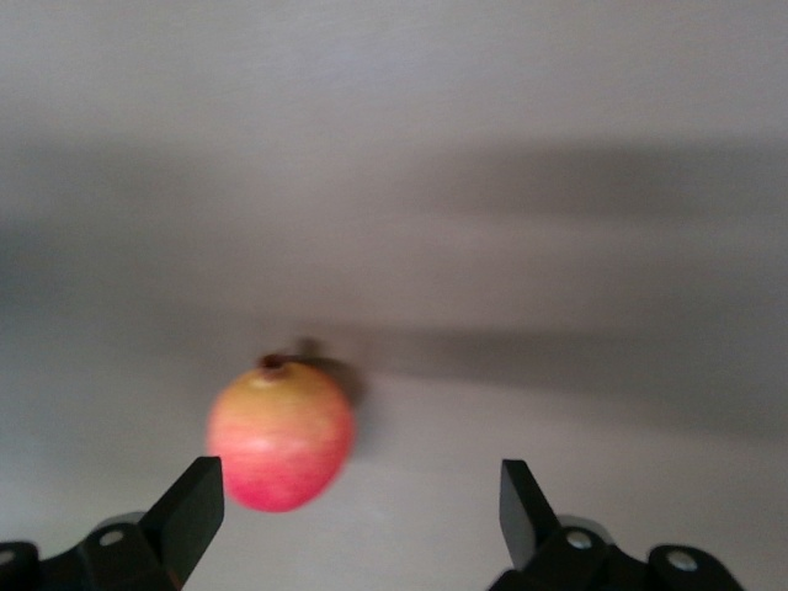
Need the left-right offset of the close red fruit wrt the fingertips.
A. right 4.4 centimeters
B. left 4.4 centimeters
B
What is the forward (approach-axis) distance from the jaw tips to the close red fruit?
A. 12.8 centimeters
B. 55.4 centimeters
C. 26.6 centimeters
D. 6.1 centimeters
D
